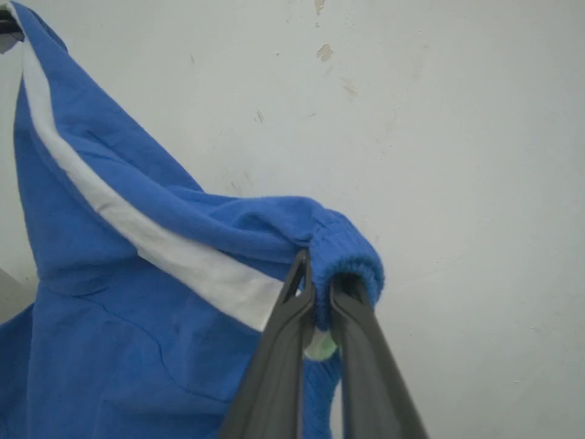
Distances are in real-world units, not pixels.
Q1. I want to know how far pixel (244, 77) is from pixel (503, 360).
A1. approx 40.4 cm

Q2. Give me the depth of pixel (117, 63).
A2. Estimated at 43.5 cm.

Q3. What's the camera depth reading for pixel (503, 360)?
A3. Its depth is about 26.7 cm.

Q4. Work out how far pixel (10, 221) is from pixel (493, 80).
A4. Around 91.8 cm.

Q5. Of the two, pixel (10, 221) and pixel (529, 142), which one is farther back?
A5. My answer is pixel (10, 221).

Q6. Distance of pixel (493, 80) from the lens?
A6. 23.9 cm or so.

